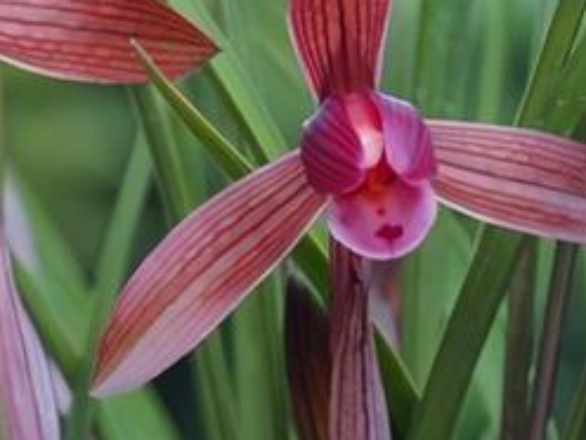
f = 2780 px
Query: How far back is pixel [235, 431] relative to pixel [72, 48], as seen by the camera? Tell me briefly.
Result: Around 2.0 in deeper.
Query: How far is the orchid petal @ [60, 24] away from the magenta flower center @ [372, 171]? Answer in a sentence.
Result: It's about 1.5 in.
Query: Pixel [235, 431] is how far from pixel [27, 22]? Tell me briefly.
Result: Roughly 2.8 in in a straight line.
